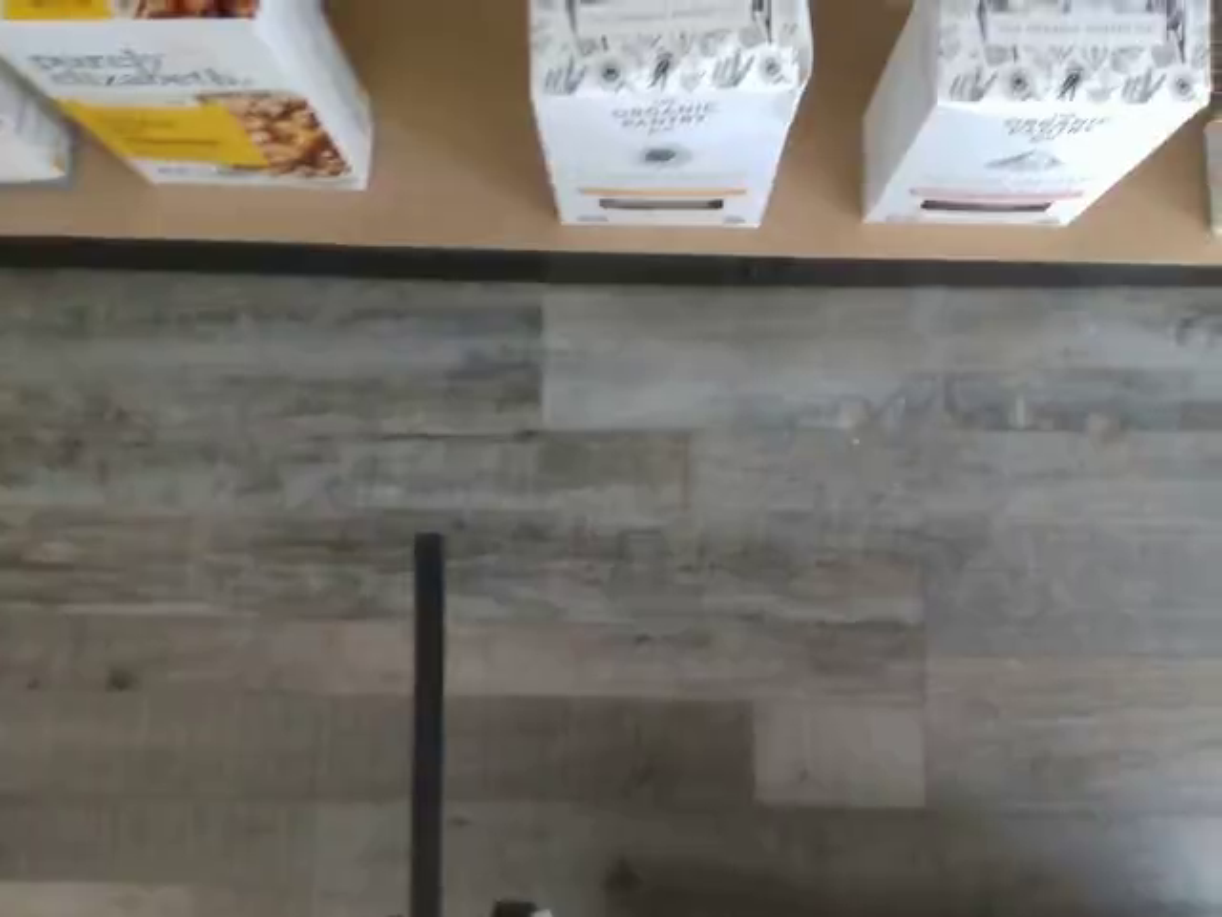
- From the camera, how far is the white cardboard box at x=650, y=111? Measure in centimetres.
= 52.8
